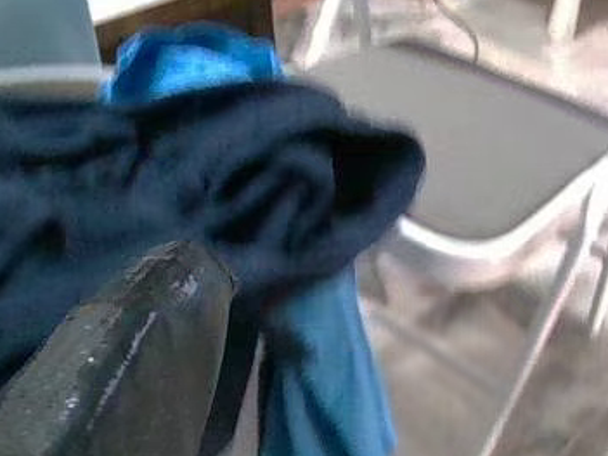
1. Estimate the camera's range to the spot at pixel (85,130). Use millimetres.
384 mm
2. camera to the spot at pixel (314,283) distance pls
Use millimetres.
286 mm
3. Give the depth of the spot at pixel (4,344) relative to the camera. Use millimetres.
234 mm
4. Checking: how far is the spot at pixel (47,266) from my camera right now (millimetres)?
268 mm
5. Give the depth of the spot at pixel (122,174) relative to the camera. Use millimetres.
376 mm
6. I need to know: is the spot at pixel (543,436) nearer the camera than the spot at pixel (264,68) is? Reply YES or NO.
NO
